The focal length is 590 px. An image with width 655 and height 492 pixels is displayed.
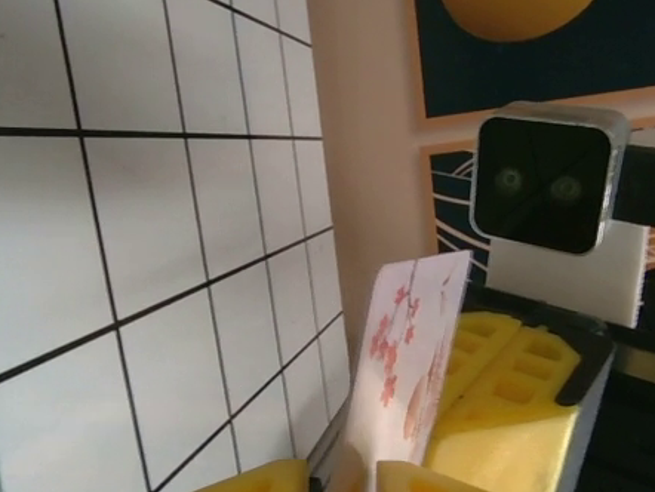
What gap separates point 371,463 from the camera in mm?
95

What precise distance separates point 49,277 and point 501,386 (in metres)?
0.211

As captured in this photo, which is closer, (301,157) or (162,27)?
(162,27)

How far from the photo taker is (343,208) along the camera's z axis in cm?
71.6

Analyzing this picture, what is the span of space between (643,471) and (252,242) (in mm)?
347

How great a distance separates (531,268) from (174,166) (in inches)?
9.75

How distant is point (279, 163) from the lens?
53.9cm

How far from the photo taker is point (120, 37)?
33.2cm

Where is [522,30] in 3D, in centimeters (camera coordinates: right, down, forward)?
(21.2, -23.4, 64.3)

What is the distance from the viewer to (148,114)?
352 millimetres

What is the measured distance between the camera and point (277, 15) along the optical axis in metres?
0.564

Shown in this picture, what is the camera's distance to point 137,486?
1.021 feet

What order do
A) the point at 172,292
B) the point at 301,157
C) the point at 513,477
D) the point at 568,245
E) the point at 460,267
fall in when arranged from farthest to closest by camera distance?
the point at 301,157, the point at 172,292, the point at 568,245, the point at 513,477, the point at 460,267

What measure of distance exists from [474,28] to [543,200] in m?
0.532

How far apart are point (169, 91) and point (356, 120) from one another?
0.353m

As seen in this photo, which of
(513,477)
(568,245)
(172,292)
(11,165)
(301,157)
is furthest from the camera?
(301,157)

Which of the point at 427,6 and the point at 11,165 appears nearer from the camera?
the point at 11,165

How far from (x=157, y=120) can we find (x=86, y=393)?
0.550 ft

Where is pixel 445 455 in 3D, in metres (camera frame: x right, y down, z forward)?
(0.026, 0.046, 0.126)

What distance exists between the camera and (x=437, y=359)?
106mm

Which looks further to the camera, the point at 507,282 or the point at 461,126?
the point at 461,126

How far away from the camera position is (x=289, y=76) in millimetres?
582

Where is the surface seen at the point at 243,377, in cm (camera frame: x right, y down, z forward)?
(-6.3, 9.9, 43.8)
